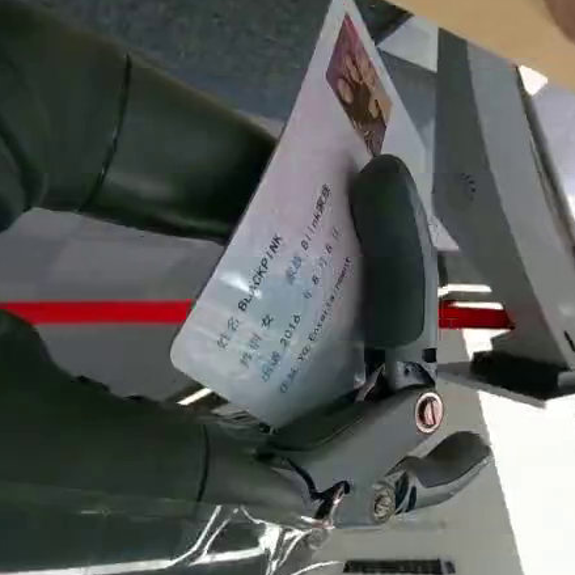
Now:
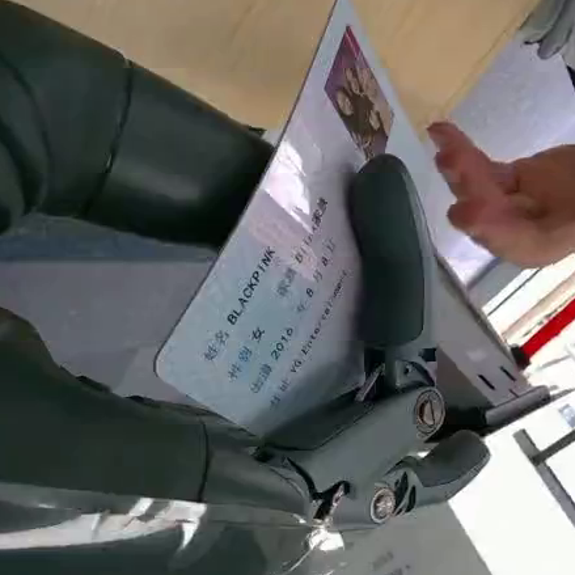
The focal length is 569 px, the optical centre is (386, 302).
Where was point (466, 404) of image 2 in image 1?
[538, 351]
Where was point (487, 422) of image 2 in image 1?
[558, 383]
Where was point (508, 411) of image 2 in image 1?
out of view
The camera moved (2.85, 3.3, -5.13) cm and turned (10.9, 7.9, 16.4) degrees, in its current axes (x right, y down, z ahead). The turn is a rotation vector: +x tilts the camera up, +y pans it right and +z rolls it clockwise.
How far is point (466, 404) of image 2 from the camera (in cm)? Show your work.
Match in image 1: (538, 351)
Lens distortion: small
With the camera's turn undone = (538, 351) rotated by (-10.9, -7.9, -16.4) degrees = (483, 424)
Shift in y = 424 - 404 = 20 px
Pixels from centre = 424 - 302 = 122 px
Depth = (focal length × move down - pixels from centre × move ahead) / shift = (569 × 3.3 - 122 × (-5.13)) / 20 = (1877.7 - (-625.86)) / 20 = 2503.56 / 20 = 125.2 cm
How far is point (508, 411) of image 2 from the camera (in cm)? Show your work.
Match in image 1: out of view, so can't triangulate
Depth ≈ 124.3 cm
